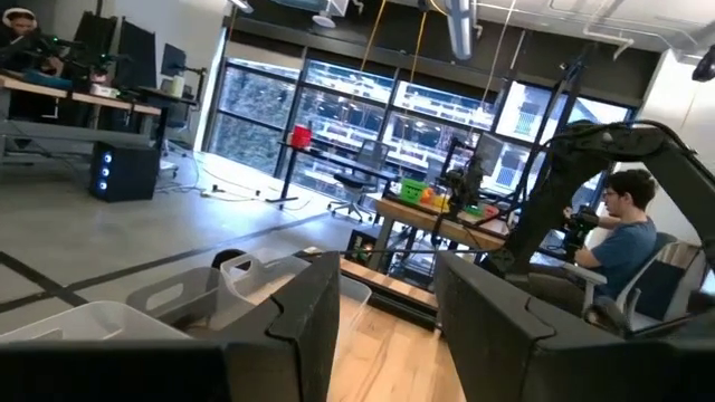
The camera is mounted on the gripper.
Depth comparison between pixel [368, 134] and pixel [671, 47]: which is farther? Use a full sentence. -> Seen from the camera, of pixel [368, 134] and pixel [671, 47] the further one is pixel [368, 134].
Find the real distance, not the image one, between pixel [74, 61] and pixel [436, 128]. Measure in m. Use a full sentence. -> The segment joining pixel [74, 61] and pixel [436, 128] has a length of 3.63 metres.
Please tell me whether pixel [168, 176] or pixel [240, 64] is farther from the camera. Use a full sentence. -> Out of pixel [168, 176] and pixel [240, 64], the one further from the camera is pixel [240, 64].
How far is pixel [74, 61] from me, looking through this camera in m? Use a full sentence. -> The z-distance from the camera to pixel [74, 61] is 2.81 metres.
Is it pixel [436, 128] or pixel [163, 212] that's farther from the camera? Use a full sentence. -> Of pixel [436, 128] and pixel [163, 212], the more distant from the viewpoint is pixel [436, 128].
